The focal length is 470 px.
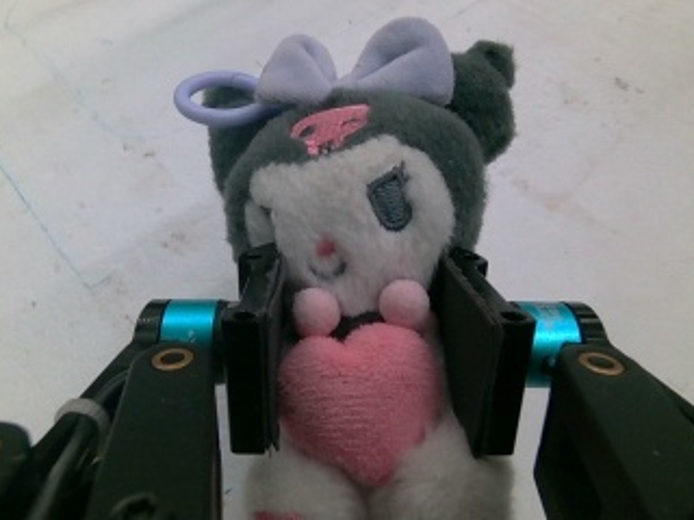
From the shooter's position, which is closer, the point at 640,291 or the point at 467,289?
the point at 467,289

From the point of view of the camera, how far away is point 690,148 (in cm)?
24.5

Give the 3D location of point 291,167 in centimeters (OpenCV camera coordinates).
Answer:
(-1.1, -1.7, 8.8)

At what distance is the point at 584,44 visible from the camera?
28.2 centimetres

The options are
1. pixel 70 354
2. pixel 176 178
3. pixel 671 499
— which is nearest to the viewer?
pixel 671 499

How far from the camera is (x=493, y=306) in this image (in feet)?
0.26

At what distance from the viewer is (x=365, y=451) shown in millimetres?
76

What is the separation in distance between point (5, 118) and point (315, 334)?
0.25 meters

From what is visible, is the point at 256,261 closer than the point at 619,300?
Yes

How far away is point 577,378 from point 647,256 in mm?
176

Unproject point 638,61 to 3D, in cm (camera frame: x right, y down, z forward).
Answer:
(16.3, -11.2, 27.6)

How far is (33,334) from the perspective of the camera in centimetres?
18.3

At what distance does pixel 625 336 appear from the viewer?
19.5 cm

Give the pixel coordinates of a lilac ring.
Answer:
[215, 96]

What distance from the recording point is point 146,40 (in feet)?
0.90

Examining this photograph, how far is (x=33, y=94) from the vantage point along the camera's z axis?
249 mm

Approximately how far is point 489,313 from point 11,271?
208 mm

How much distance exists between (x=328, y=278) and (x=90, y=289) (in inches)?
5.88
